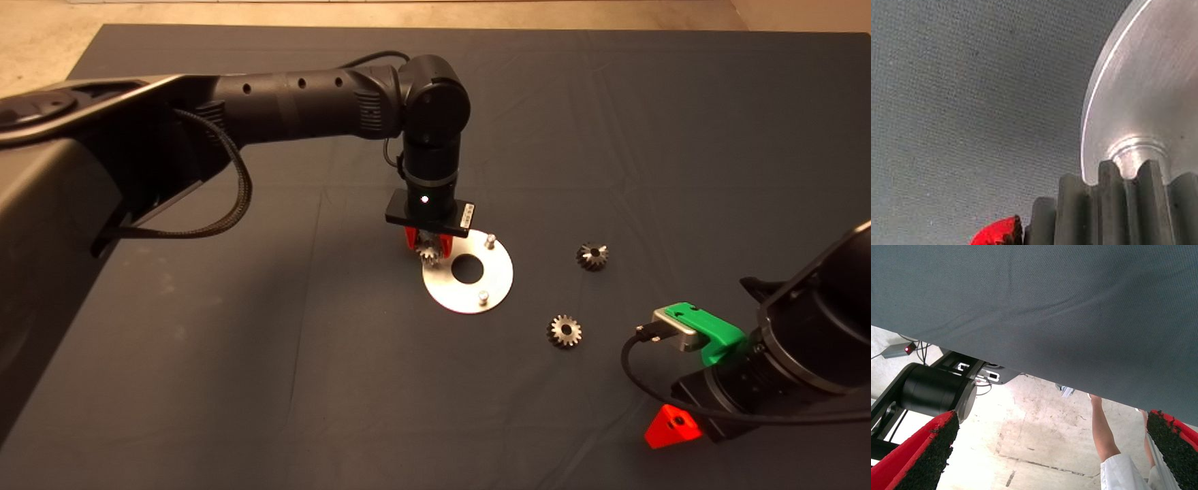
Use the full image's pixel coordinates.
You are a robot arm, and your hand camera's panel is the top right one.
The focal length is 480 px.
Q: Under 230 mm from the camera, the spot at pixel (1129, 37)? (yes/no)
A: Yes
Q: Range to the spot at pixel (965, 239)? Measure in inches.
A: About 5.7 in
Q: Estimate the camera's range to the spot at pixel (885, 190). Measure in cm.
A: About 13.3 cm
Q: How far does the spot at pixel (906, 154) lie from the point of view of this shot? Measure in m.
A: About 0.126 m
